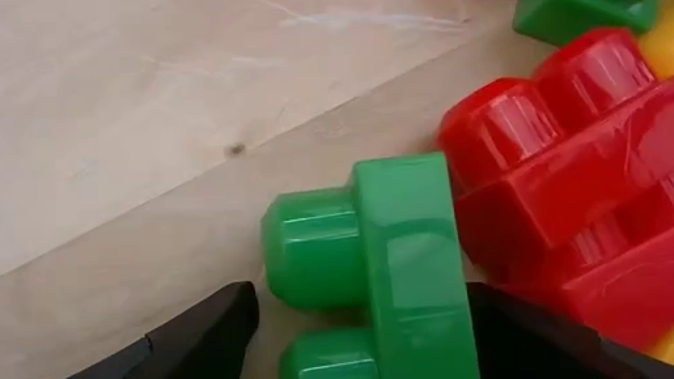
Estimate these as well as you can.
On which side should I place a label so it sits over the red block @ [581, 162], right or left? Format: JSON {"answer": "right"}
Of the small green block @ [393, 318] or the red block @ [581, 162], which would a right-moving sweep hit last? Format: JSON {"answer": "the red block"}
